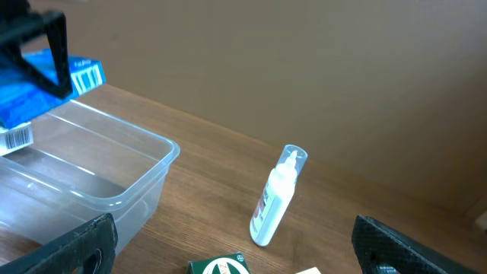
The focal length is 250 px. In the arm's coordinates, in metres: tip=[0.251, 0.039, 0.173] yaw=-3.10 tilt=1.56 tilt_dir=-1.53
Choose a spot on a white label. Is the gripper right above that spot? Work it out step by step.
White label: at (261, 212)
Going straight down, the gripper lands: below the picture
Error right in the picture ≈ 0.072 m
Error up in the picture ≈ 0.179 m
Picture right, in the arm's axes = (cos(yaw), sin(yaw)) = (cos(-3.10), sin(-3.10)) = (-0.999, -0.042)
Picture up, in the arm's axes = (-sin(yaw), cos(yaw)) = (0.042, -0.999)
Move = error right × picture right + error up × picture up = 0.072 × (-0.999, -0.042) + 0.179 × (0.042, -0.999) = (-0.064, -0.182) m
New position = tip + move = (0.251, 0.039) + (-0.064, -0.182) = (0.187, -0.143) m
Length of the move = √((-0.064)² + (-0.182)²) = 0.193 m
Lined up (within 0.02 m)? 0.193 ≥ 0.02, so no
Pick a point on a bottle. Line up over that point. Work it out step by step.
Bottle: at (278, 193)
Going straight down, the gripper lands: below the picture
Error right in the picture ≈ 0.076 m
Error up in the picture ≈ 0.167 m
Picture right, in the arm's axes = (cos(yaw), sin(yaw)) = (cos(-3.10), sin(-3.10)) = (-0.999, -0.042)
Picture up, in the arm's axes = (-sin(yaw), cos(yaw)) = (0.042, -0.999)
Move = error right × picture right + error up × picture up = 0.076 × (-0.999, -0.042) + 0.167 × (0.042, -0.999) = (-0.069, -0.170) m
New position = tip + move = (0.251, 0.039) + (-0.069, -0.170) = (0.182, -0.131) m
Length of the move = √((-0.069)² + (-0.170)²) = 0.183 m
Lined up before moving (within 0.02 m)? 0.183 ≥ 0.02, so no
